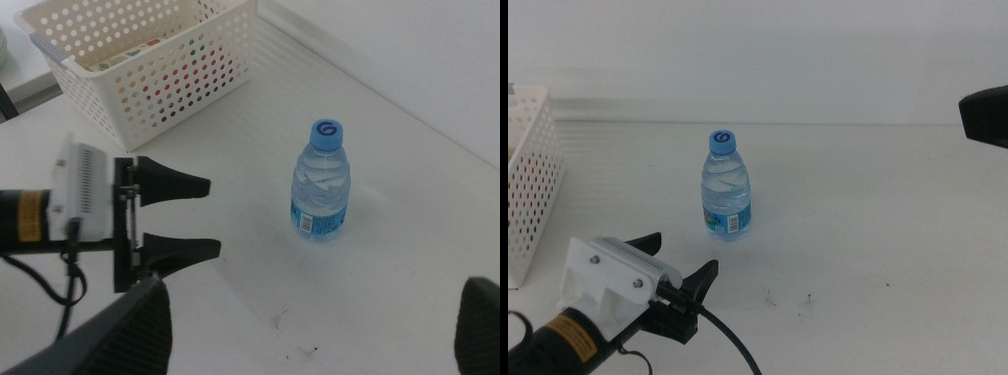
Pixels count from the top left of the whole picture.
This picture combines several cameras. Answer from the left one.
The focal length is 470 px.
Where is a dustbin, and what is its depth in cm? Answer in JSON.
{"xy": [165, 73], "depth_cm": 59.6}
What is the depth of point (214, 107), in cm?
70.3
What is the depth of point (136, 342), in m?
0.097
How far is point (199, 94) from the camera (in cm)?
67.7
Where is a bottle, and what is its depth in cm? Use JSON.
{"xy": [321, 193], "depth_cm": 49.1}
